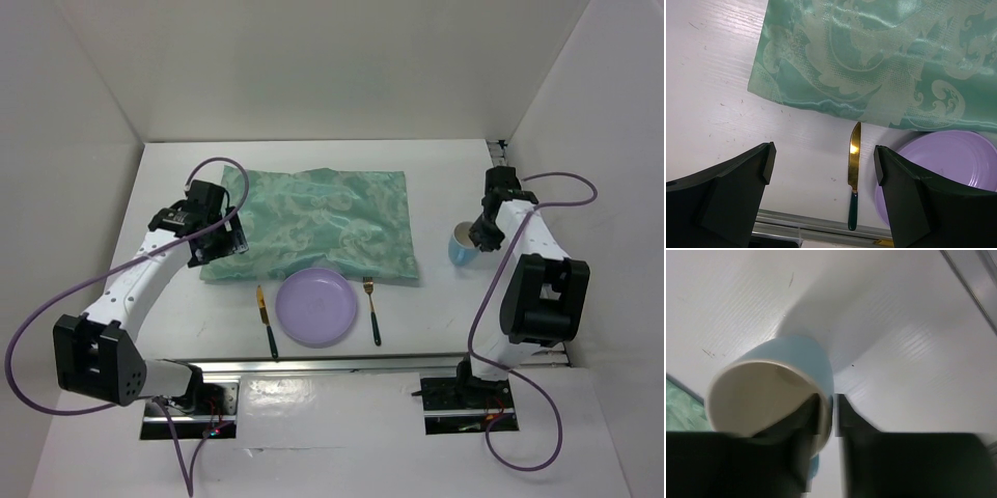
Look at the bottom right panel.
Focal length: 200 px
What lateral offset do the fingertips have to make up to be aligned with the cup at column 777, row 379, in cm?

5.4 centimeters to the left

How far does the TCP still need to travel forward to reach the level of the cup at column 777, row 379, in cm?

4.6 centimeters

